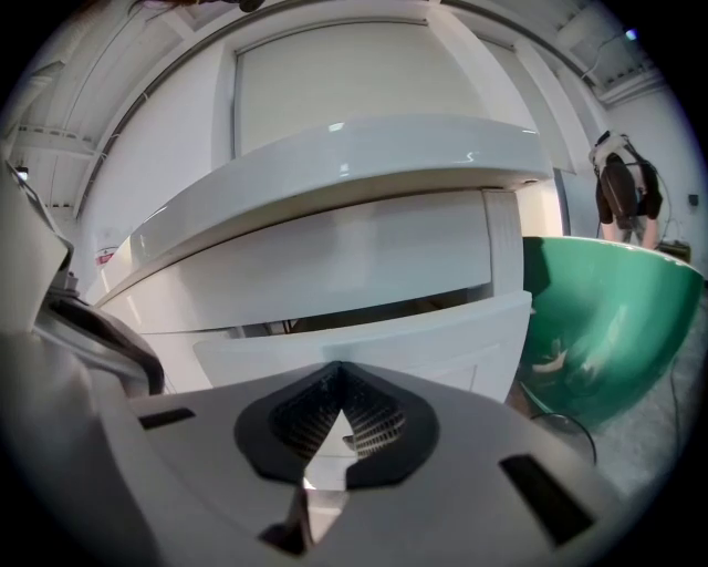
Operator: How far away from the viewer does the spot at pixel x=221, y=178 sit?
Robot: 0.088 meters
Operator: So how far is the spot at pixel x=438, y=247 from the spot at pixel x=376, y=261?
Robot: 0.054 meters
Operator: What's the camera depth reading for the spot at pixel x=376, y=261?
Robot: 0.132 meters
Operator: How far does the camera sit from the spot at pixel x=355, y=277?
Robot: 0.134 meters
